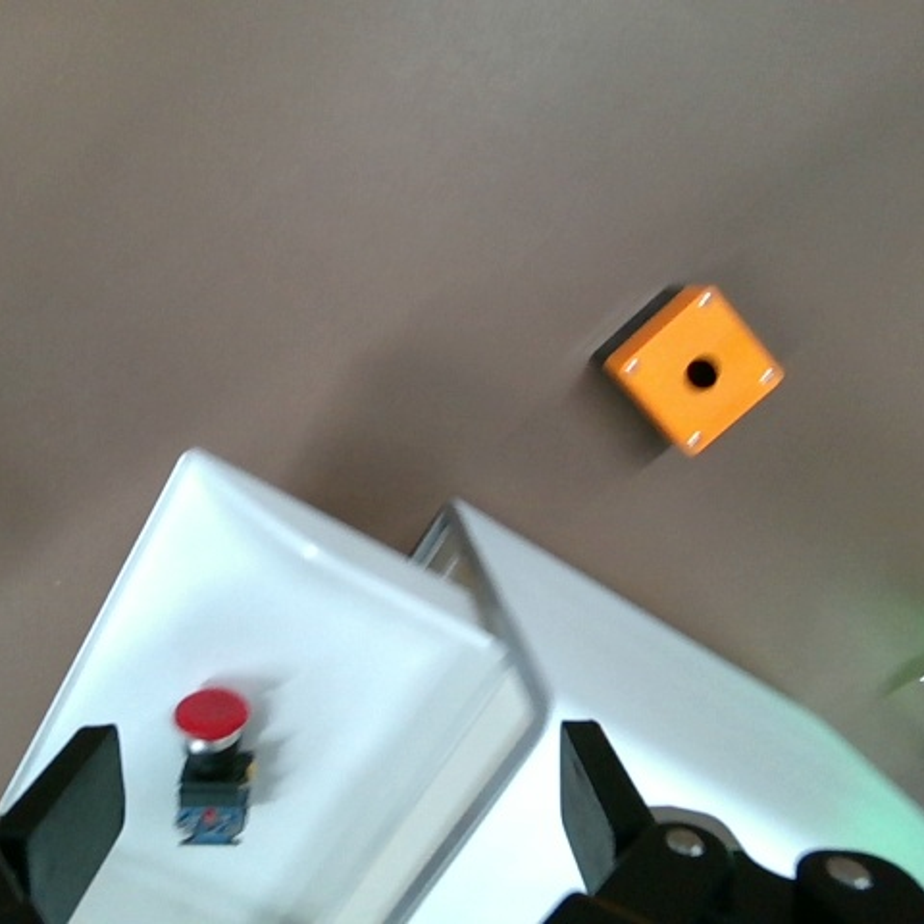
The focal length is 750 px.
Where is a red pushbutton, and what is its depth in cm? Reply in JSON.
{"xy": [212, 713], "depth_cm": 38.5}
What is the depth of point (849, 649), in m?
0.583
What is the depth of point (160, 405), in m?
0.515
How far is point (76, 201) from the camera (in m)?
0.478
